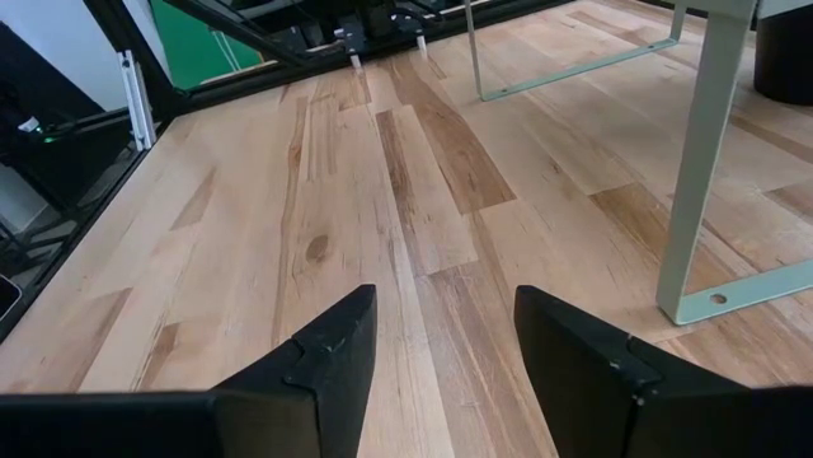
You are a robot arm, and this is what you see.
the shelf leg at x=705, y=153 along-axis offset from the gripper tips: 5.1 centimetres.
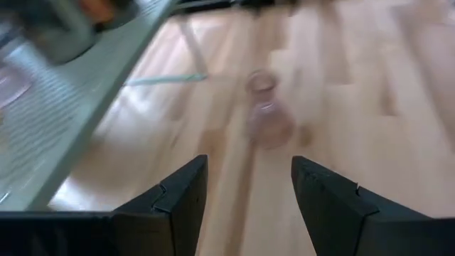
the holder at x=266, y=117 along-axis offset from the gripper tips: 20.1 centimetres.
